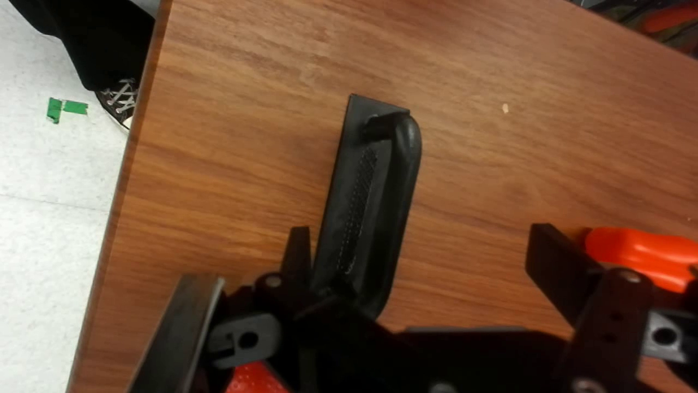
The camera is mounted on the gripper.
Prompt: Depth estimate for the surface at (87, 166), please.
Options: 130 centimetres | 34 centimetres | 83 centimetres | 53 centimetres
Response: 83 centimetres

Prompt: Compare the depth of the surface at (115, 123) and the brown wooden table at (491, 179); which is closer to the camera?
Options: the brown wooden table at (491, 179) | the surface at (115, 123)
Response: the brown wooden table at (491, 179)

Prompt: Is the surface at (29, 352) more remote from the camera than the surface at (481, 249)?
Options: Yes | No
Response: Yes

